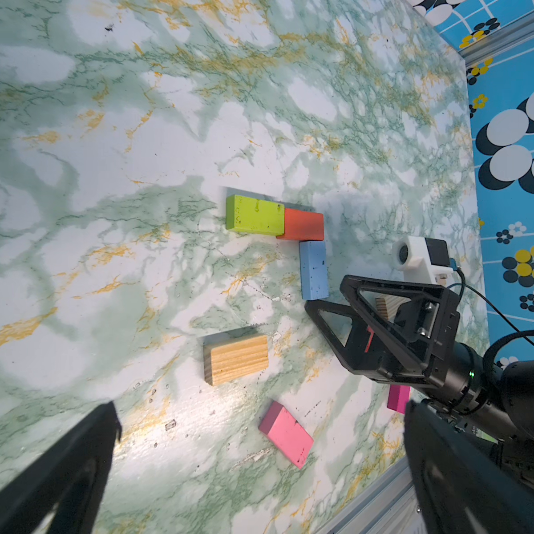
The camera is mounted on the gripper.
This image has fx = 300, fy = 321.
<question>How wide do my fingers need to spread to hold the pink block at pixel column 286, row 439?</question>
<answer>31 millimetres</answer>
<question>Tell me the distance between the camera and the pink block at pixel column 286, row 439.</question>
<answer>289 millimetres</answer>
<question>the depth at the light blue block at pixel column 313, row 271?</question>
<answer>328 millimetres</answer>
